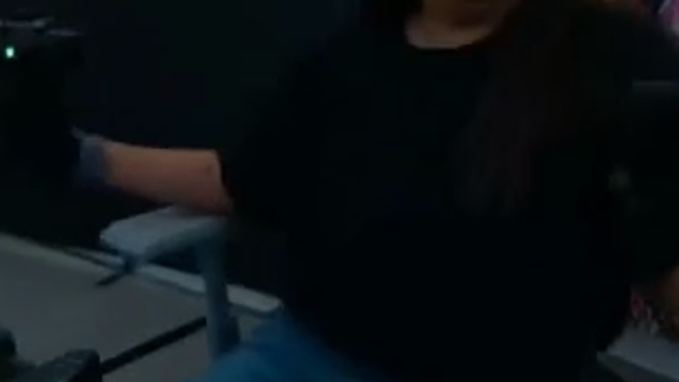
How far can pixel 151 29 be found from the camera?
9.201ft

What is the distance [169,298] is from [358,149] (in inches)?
96.89

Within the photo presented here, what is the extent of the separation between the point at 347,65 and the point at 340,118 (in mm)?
51

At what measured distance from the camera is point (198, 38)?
8.957 feet

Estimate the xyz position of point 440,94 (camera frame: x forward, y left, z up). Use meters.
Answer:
(0.660, -0.088, 0.084)

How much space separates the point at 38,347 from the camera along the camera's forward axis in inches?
94.87

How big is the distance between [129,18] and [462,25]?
7.966 ft

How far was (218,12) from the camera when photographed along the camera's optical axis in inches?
105.15

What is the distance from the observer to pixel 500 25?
2.154 feet

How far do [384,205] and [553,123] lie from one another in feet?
0.527

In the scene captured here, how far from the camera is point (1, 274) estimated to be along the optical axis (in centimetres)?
305.4

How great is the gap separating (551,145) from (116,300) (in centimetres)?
257.6

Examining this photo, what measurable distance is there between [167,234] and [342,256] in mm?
226

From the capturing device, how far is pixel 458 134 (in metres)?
0.650

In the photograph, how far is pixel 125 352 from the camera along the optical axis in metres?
2.479

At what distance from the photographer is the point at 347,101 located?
0.701 metres

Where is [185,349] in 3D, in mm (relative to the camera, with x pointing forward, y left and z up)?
(2540, 564, -577)

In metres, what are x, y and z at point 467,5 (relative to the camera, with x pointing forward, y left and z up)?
(0.647, -0.108, 0.158)
